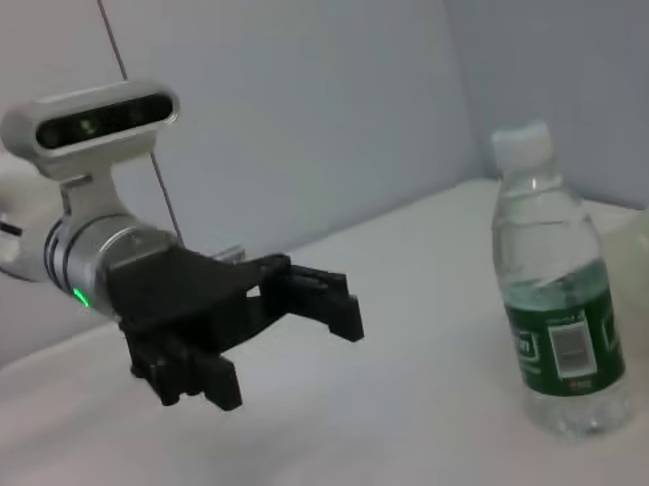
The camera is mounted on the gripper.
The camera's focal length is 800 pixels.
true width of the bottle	5.8 cm.
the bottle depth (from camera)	43.9 cm.
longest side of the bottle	17.7 cm.
